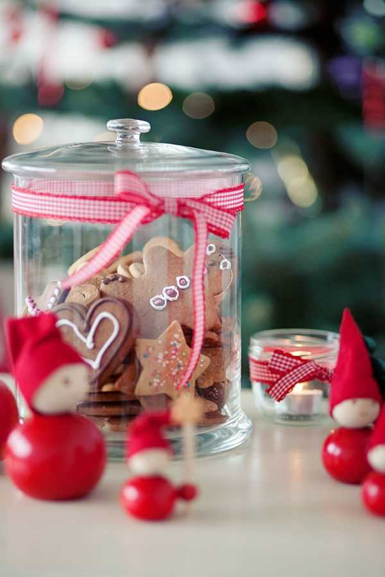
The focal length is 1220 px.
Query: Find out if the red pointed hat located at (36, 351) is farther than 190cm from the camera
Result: No
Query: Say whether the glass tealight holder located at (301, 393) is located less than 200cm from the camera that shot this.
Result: Yes
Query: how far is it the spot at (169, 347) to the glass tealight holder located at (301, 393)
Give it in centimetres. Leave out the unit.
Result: 16.2
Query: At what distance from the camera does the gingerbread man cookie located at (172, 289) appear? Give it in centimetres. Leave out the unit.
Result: 96.8
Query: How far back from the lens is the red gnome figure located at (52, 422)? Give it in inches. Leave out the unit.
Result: 33.3
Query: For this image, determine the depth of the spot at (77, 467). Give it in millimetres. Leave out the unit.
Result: 841
